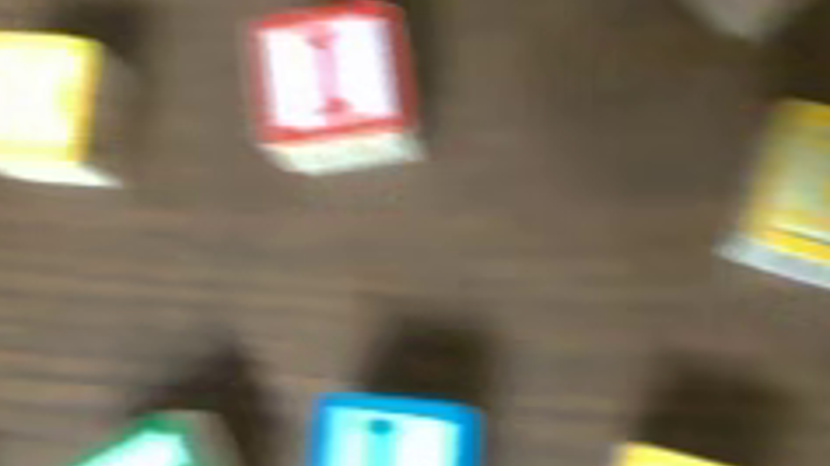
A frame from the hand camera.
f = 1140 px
(1) How should the yellow-framed cube seen at (29, 124) be displaced, using the camera's left/right, up/down and forward/back directions, so that it sits where the red-faced cube seen at (334, 64) is? Report lengths in centimetres.
Solution: right by 6.9, up by 1.1, back by 1.5
(2) Is the red-faced cube seen at (334, 64) too wide for a 8 centimetres grip?
Solution: nope
